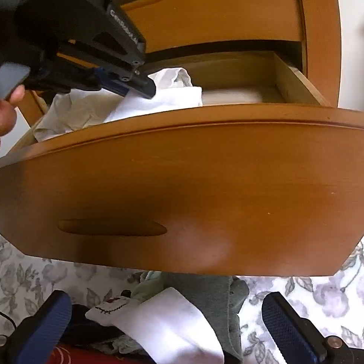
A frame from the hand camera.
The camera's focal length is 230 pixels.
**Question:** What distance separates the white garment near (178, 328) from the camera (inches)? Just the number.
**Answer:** 7.5

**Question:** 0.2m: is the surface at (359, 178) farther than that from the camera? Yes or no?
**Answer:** No

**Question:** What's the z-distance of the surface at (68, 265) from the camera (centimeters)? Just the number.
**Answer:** 37.3

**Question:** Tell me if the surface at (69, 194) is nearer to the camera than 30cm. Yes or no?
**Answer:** Yes

